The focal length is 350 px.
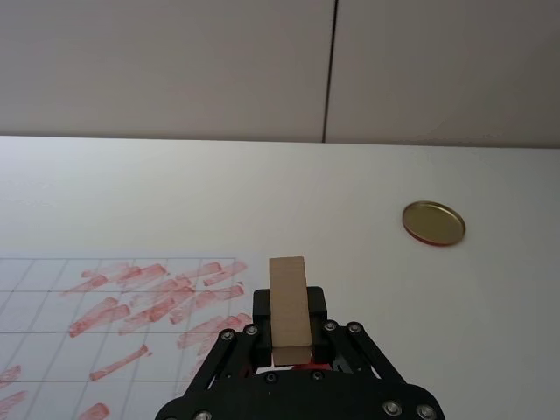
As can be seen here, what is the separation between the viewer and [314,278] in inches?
12.92

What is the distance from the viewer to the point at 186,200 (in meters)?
0.403

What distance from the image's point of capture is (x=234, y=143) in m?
0.482

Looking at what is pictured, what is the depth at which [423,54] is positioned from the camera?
0.404 metres

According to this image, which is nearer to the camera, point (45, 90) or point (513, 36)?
point (513, 36)

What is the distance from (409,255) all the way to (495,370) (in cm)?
12.0

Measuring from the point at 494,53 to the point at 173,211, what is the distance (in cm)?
41.6

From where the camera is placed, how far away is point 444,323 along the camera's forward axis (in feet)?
0.967

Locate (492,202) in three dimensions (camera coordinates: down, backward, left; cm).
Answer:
(-0.9, -40.8, -25.4)

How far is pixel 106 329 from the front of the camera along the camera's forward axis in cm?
28.8

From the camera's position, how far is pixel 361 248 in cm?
35.6

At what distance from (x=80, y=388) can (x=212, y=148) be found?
313 millimetres

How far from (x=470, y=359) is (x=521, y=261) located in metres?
0.136

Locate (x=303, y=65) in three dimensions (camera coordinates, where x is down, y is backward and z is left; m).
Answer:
(-0.176, -0.416, -0.029)

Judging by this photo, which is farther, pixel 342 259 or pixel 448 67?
pixel 448 67

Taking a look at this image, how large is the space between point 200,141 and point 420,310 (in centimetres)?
34.8

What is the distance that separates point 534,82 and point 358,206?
27.3cm

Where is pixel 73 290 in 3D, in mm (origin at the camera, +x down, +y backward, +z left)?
(74, -316, 190)

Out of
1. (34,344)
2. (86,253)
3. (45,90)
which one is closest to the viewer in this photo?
(34,344)

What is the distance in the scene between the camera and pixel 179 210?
1.285ft

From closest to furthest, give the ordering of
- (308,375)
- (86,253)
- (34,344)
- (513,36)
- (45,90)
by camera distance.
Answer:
1. (308,375)
2. (34,344)
3. (86,253)
4. (513,36)
5. (45,90)

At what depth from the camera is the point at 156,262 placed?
33.9 cm

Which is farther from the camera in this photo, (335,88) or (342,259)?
(335,88)
